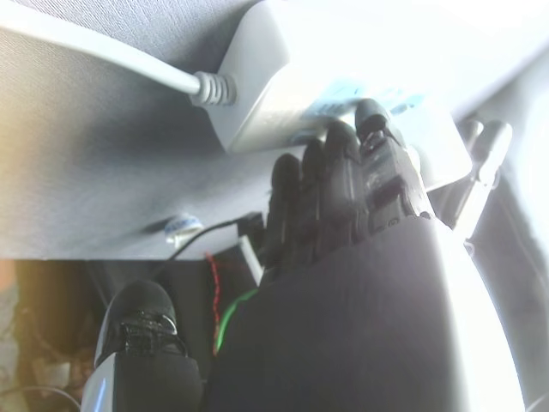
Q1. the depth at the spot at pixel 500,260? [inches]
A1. 23.0 inches

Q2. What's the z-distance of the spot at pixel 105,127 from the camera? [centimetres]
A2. 13.6 centimetres

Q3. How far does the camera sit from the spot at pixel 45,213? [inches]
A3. 7.1 inches

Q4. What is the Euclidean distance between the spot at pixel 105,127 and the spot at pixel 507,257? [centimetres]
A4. 70.2 centimetres

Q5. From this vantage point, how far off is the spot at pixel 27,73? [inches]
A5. 3.7 inches

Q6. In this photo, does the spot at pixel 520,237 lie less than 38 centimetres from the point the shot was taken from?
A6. No

